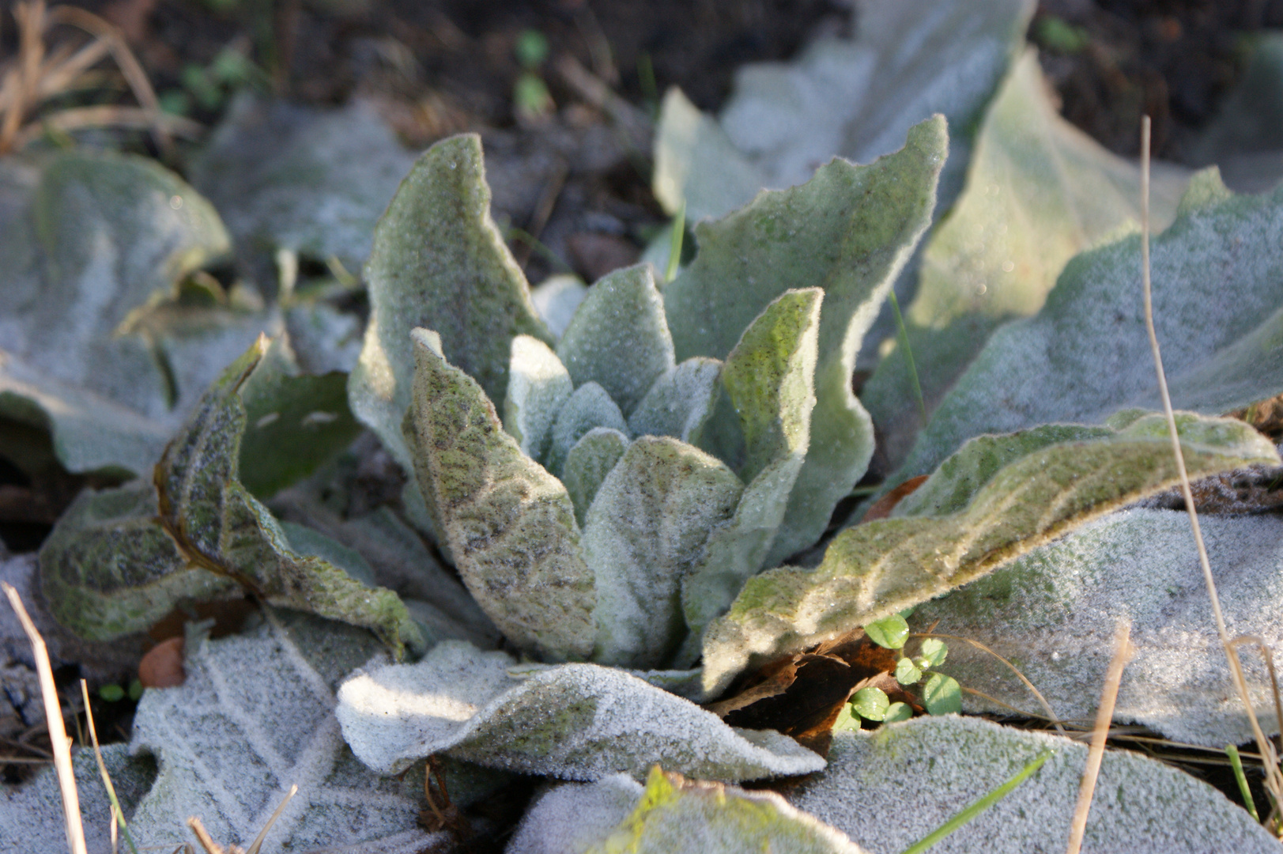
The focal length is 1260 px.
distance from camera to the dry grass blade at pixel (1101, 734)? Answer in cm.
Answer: ~21.7 cm
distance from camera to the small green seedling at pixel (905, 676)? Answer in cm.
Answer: ~25.3 cm
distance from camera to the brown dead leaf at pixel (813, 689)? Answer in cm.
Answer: ~25.7 cm
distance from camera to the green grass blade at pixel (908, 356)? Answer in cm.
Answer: ~29.7 cm
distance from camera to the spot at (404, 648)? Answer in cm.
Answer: ~26.1 cm
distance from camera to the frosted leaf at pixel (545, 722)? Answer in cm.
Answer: ~23.2 cm
